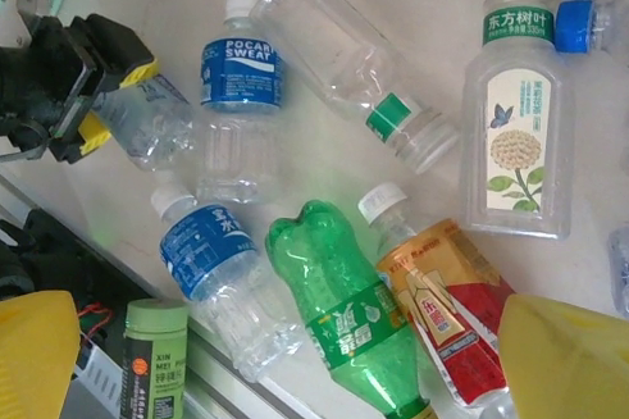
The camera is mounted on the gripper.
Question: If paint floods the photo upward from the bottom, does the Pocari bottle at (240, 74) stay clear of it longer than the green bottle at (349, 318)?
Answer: Yes

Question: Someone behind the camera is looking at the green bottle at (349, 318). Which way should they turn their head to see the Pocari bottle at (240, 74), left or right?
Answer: Left

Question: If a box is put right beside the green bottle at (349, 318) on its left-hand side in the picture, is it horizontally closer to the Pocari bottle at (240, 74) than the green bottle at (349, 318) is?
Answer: Yes

